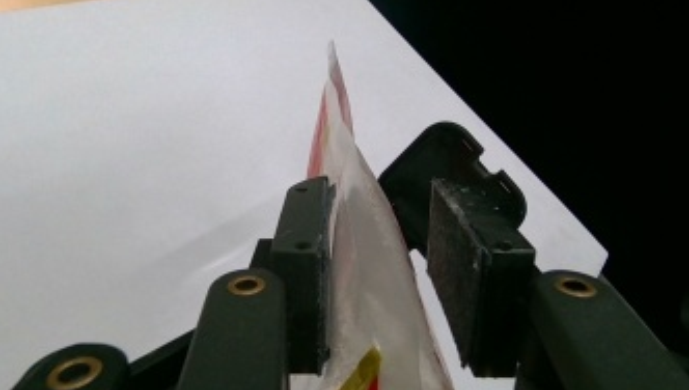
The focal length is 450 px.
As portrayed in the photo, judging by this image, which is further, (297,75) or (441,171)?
(297,75)

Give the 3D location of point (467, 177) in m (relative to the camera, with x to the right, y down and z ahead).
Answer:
(0.067, -0.009, 0.245)

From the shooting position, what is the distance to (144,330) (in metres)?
0.267

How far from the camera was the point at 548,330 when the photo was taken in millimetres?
68

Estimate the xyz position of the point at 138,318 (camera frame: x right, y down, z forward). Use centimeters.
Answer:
(-12.6, 7.5, 26.9)

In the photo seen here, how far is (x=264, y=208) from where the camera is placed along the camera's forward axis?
35.4 centimetres

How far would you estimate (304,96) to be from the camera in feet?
1.448

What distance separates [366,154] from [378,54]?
16.0 cm

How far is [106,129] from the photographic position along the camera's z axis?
0.326m

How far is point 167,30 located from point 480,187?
318 mm

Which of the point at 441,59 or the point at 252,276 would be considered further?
the point at 441,59

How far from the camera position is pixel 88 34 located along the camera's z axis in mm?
363

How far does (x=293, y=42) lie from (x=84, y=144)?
0.797ft

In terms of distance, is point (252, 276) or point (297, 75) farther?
point (297, 75)

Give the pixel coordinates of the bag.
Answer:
(364,272)

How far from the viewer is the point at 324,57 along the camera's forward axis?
1.599ft

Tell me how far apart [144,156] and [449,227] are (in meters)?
0.288

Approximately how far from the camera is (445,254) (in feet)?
0.331
